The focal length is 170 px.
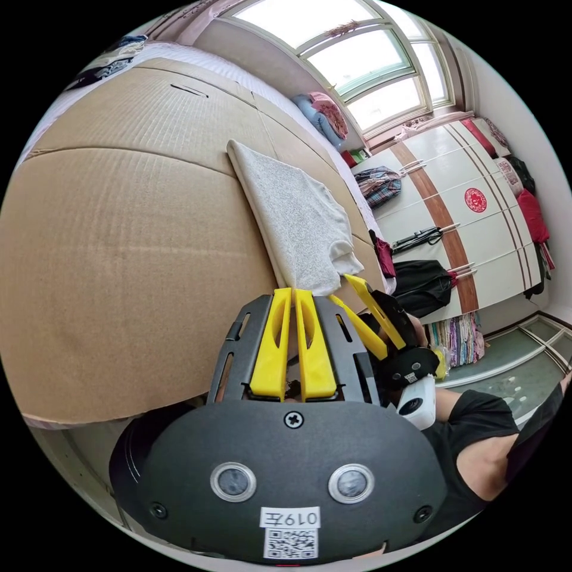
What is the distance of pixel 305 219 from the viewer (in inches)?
15.89

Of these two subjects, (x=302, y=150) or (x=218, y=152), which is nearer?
(x=218, y=152)

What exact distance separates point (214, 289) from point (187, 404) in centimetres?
15.5

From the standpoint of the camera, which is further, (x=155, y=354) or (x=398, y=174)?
(x=398, y=174)

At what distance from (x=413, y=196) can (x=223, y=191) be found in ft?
11.628

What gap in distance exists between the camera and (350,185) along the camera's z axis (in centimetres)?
156.7

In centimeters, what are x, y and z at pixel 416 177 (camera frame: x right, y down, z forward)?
(243.2, -214.0, 219.7)

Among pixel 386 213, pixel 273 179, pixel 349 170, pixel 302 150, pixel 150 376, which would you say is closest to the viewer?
pixel 150 376

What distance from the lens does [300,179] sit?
0.490 meters

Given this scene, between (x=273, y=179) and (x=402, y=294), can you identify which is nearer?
(x=273, y=179)

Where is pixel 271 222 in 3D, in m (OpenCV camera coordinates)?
(-0.033, -0.126, 0.296)

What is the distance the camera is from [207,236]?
0.232 m

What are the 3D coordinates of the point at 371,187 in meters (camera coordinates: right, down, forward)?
(1.525, -1.893, 2.554)

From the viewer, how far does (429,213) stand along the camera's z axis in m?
2.171

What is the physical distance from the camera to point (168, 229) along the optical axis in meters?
0.187

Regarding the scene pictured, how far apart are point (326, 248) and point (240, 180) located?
26.5cm

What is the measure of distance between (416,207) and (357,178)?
126.2 centimetres

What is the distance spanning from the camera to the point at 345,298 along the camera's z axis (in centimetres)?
54.8

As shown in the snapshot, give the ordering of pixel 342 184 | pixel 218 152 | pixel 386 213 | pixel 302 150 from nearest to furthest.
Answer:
pixel 218 152, pixel 302 150, pixel 342 184, pixel 386 213

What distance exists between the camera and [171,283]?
17.8 cm

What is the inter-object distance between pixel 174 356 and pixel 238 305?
4.58 inches

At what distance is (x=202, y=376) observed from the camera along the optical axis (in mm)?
175

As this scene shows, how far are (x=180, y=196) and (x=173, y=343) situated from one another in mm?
216
